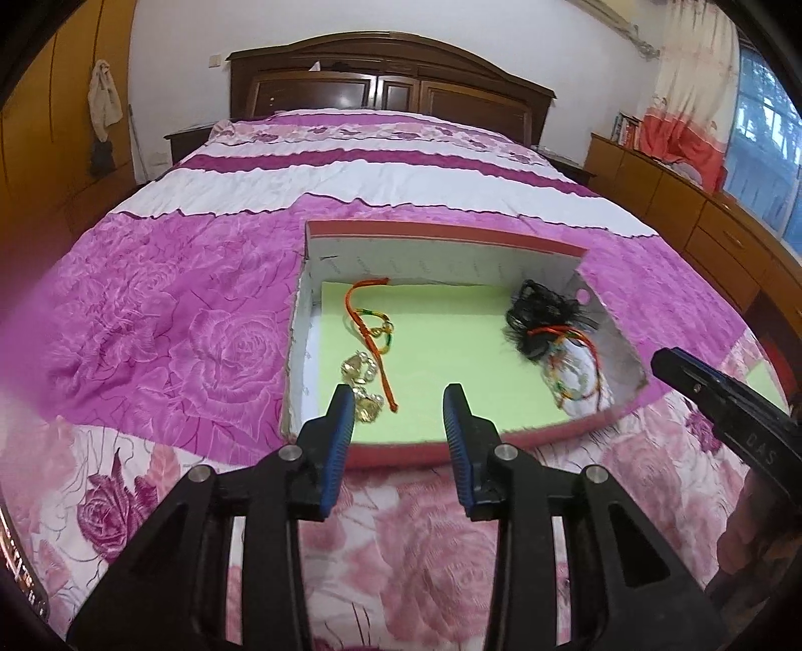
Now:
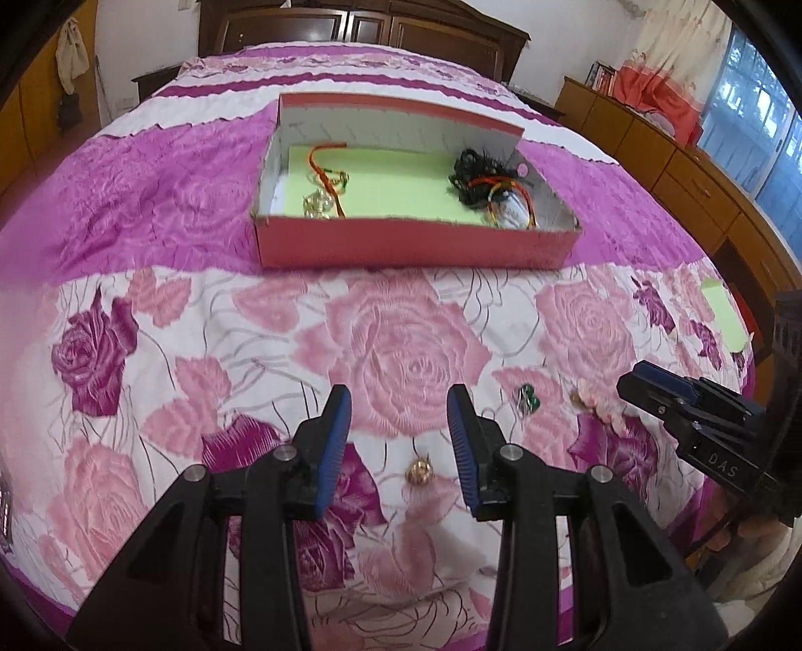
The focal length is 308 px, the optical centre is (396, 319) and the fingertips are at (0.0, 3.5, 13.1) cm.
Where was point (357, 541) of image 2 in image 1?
out of view
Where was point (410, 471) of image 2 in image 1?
out of view
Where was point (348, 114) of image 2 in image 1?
[389, 245]
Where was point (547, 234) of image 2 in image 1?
[615, 407]
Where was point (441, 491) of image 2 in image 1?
out of view
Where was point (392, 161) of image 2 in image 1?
[441, 297]
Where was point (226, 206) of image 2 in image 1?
[251, 364]
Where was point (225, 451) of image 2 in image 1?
out of view
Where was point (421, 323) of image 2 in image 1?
[475, 531]
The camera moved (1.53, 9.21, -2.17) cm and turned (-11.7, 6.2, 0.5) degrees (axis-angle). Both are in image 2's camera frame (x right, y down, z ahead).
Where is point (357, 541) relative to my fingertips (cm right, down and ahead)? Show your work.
In image 1: out of view, so can't triangulate
Estimated depth: about 11.5 cm
Right of the camera: about -1.8 cm
Down from the camera: about 10.3 cm
From the fingertips = (right, down, depth) - fingertips = (-1.8, 10.3, 11.5) - (0.0, 3.5, 13.1) = (-1.8, 6.8, -1.6) cm
Would the fingertips close on that exact spot? no
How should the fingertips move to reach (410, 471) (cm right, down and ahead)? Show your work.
In image 1: out of view, so can't triangulate
Estimated depth: about 14.1 cm
Right of the camera: about 0.7 cm
Down from the camera: about 7.6 cm
From the fingertips = (right, down, depth) - fingertips = (0.7, 7.6, 14.1) - (0.0, 3.5, 13.1) = (0.7, 4.1, 1.0) cm
Would the fingertips close on that exact spot? no
